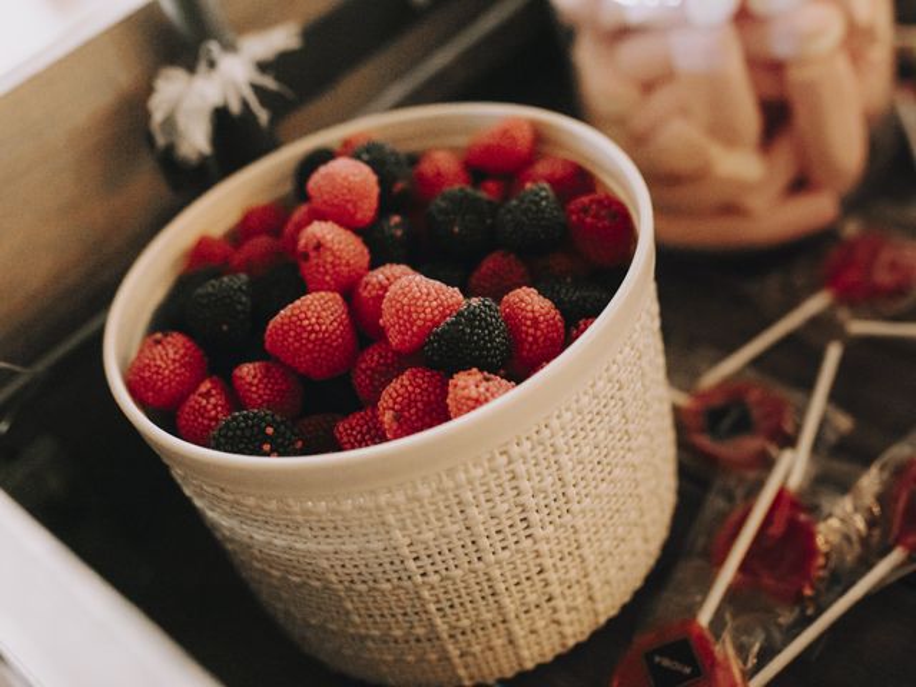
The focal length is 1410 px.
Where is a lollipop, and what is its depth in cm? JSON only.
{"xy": [843, 286], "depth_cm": 41.9}
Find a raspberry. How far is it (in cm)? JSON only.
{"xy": [314, 337], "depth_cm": 31.9}
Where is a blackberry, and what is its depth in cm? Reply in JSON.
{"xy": [256, 434], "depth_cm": 30.3}
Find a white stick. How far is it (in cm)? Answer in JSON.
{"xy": [744, 537], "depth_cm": 35.0}
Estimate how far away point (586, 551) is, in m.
0.330
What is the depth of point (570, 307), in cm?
31.7
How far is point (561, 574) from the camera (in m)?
0.329
